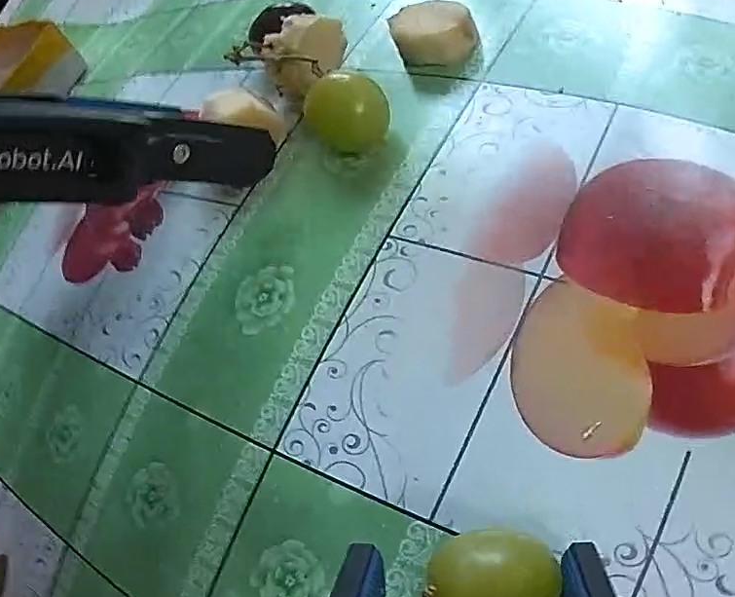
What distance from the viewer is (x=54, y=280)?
0.233 m

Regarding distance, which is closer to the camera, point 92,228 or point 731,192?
point 731,192

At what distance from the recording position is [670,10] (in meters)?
0.185

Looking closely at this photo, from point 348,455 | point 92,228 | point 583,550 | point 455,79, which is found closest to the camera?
point 583,550

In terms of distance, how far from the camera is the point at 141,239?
0.219 m

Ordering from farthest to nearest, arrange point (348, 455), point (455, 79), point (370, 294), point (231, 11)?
point (231, 11), point (455, 79), point (370, 294), point (348, 455)

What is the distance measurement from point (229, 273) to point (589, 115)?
12.3 centimetres

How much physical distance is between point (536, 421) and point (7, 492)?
0.191m

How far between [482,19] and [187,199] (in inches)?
5.07

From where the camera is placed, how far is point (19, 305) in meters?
0.237

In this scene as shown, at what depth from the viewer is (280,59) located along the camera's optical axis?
19.9cm

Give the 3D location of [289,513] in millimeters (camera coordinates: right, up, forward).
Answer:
(-21, -53, 144)

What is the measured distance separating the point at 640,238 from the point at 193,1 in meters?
0.298

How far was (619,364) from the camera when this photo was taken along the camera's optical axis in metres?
0.132

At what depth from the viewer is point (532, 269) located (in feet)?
0.499

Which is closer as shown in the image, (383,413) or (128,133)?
(128,133)

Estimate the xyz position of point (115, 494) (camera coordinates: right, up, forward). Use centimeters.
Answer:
(-8.0, -5.6, 16.8)

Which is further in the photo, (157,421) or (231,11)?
(231,11)

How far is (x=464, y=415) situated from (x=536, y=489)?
0.99 inches

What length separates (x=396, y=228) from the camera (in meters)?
0.175

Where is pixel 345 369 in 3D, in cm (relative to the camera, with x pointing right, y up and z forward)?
(-0.6, -1.9, 15.8)

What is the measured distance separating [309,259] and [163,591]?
10.5cm

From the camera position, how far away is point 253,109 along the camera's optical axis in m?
0.198
